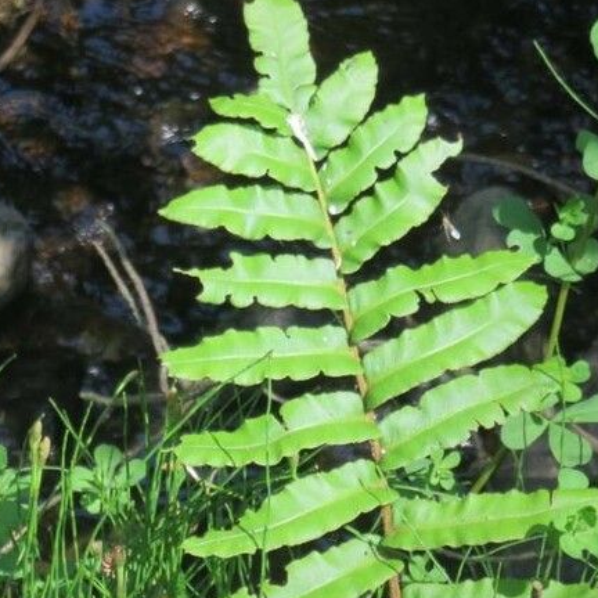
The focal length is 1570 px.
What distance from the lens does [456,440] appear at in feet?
7.00

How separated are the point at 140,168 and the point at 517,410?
3.99m

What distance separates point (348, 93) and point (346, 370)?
405 mm

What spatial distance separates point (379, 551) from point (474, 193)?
10.8 feet

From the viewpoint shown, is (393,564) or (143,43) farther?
(143,43)

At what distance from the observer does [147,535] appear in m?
2.51

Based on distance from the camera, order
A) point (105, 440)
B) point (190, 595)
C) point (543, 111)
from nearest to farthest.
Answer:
point (190, 595)
point (105, 440)
point (543, 111)

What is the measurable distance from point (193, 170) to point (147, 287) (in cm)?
62

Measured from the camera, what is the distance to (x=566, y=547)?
81.9 inches

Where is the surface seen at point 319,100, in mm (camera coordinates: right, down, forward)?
(29, -286, 2271)

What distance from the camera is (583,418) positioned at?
256 cm

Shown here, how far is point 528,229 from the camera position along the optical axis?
2.67 meters

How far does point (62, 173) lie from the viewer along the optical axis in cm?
603

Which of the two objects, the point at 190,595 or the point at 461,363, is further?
the point at 190,595

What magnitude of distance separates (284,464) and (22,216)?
3.19 metres

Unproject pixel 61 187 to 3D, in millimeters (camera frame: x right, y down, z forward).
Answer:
(-900, -423, 5976)

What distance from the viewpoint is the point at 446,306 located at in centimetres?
454

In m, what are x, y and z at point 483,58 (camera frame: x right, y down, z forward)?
(0.72, -0.94, 6.15)

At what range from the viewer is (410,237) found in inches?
215

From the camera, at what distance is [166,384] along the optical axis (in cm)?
302

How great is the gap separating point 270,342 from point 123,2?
4772 millimetres

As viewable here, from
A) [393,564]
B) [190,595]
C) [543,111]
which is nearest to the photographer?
[393,564]

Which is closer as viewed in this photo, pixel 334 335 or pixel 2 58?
pixel 334 335
